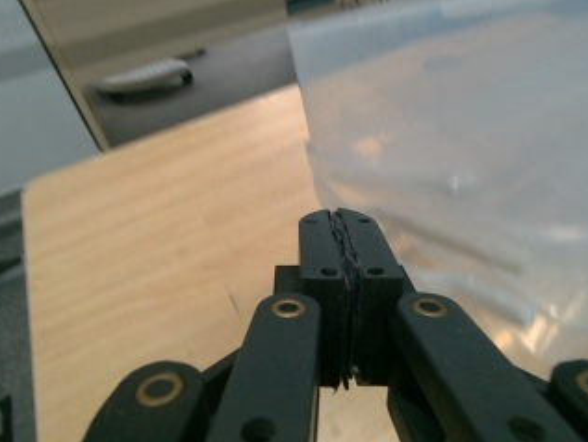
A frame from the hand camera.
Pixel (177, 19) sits 51 in from the camera.
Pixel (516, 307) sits 11 in from the camera.
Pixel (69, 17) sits 45 in from the camera.
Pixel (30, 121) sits 48 in from the camera.
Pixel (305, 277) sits 3 in from the camera.
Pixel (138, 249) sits 14 in from the camera.
